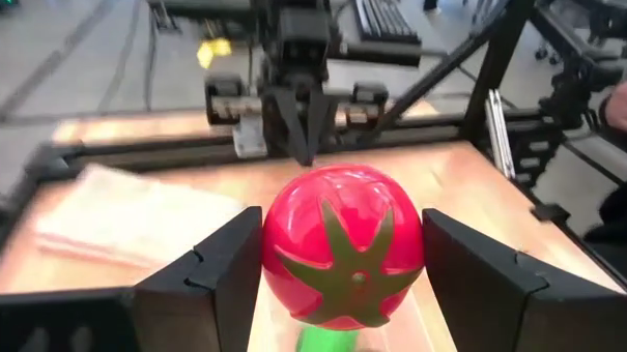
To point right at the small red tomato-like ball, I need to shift 4 millimetres left and 8 millimetres up.
